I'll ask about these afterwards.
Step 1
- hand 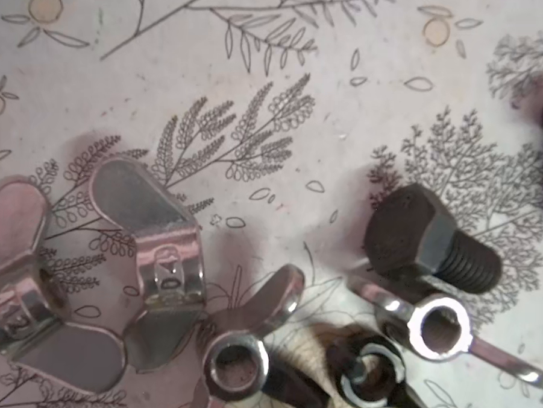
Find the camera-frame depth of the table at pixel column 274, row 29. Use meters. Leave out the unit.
0.115
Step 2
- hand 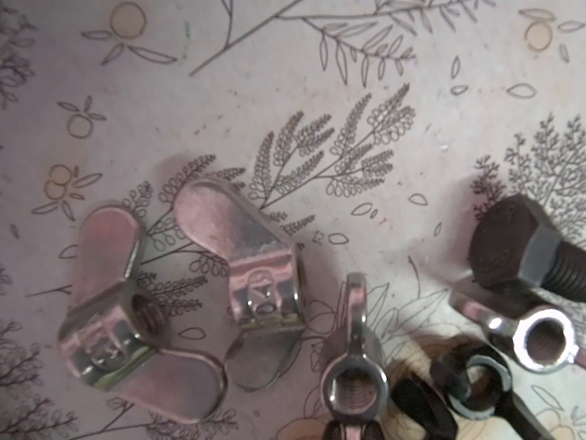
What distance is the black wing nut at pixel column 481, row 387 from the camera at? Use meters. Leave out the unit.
0.097
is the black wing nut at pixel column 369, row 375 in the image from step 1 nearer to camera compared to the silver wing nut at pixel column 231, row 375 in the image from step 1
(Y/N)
N
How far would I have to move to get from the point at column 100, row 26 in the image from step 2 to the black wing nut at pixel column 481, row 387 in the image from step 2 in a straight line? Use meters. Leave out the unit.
0.138
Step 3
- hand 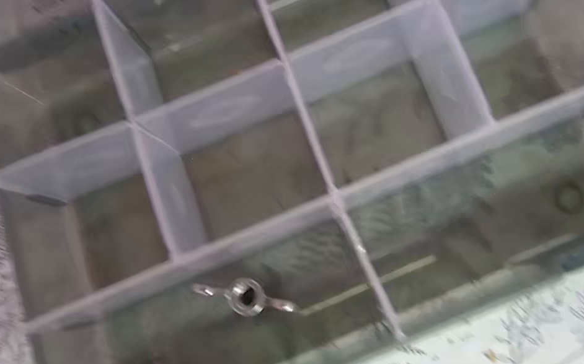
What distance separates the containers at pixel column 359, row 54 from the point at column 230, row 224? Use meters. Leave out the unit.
0.111
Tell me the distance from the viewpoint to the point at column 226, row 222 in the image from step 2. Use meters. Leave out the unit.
0.097
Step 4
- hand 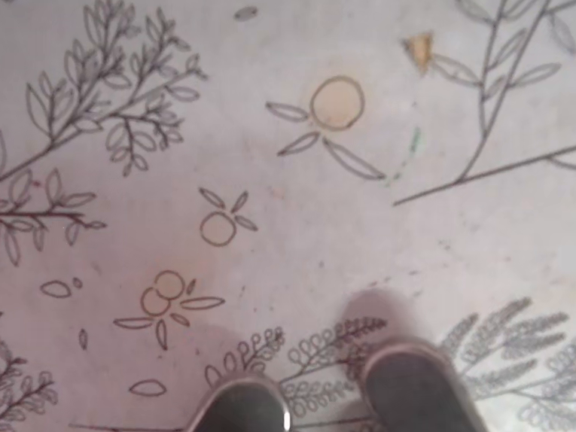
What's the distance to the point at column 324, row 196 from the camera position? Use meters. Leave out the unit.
0.090
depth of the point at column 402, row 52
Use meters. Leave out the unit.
0.089
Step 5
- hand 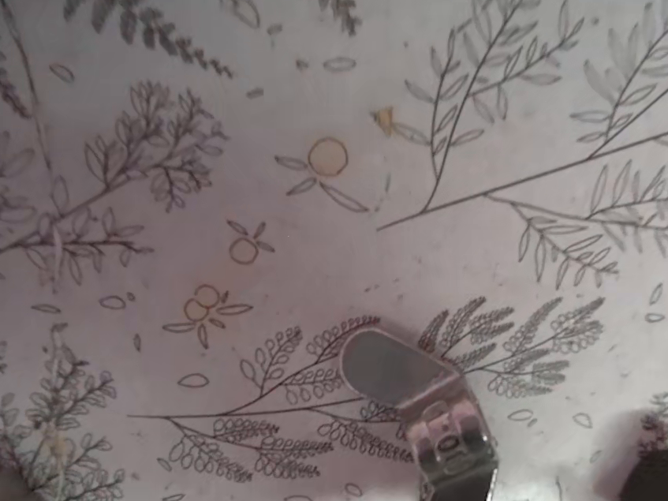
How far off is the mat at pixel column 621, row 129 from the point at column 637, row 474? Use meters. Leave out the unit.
0.080
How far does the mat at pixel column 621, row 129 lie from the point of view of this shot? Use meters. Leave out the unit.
0.116
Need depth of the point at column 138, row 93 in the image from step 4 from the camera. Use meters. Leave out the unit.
0.085
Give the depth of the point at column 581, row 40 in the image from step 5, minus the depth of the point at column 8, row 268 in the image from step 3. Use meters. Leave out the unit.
-0.137
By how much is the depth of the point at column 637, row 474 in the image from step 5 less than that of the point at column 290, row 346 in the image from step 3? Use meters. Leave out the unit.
0.105
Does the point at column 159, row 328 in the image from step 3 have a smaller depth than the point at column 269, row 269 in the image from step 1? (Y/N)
N
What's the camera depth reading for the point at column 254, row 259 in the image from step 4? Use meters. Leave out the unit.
0.089
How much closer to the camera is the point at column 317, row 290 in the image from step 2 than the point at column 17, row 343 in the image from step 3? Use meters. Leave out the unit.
0.143
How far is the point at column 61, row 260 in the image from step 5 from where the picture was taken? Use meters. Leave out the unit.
0.135
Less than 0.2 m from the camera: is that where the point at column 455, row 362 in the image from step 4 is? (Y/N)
Y
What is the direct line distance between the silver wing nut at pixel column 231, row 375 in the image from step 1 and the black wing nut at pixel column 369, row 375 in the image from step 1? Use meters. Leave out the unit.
0.047
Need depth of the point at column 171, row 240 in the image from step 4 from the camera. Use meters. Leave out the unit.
0.087
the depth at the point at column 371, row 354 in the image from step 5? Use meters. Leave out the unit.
0.120
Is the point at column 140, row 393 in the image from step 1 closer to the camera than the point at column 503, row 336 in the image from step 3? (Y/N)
Y
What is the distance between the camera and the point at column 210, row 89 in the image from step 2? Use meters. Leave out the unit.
0.099
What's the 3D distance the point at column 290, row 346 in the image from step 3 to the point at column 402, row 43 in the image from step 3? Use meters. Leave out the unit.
0.162
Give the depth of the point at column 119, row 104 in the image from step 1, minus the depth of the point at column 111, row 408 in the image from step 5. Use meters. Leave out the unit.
-0.029
